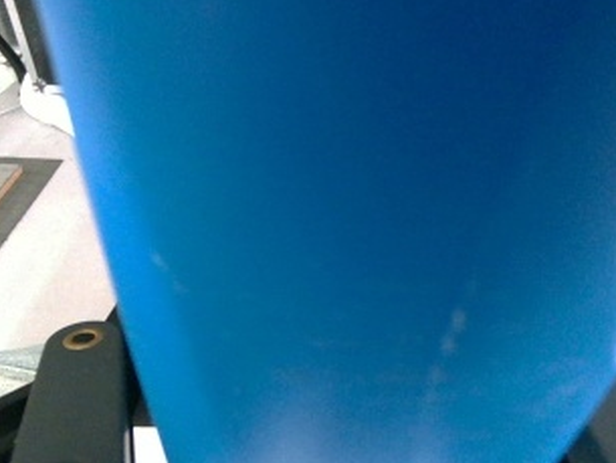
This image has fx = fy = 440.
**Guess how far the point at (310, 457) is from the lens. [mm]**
68

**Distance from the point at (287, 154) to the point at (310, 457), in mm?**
50

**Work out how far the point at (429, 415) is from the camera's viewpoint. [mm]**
63

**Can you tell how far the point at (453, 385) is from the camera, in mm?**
60

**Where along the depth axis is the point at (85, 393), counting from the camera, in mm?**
65

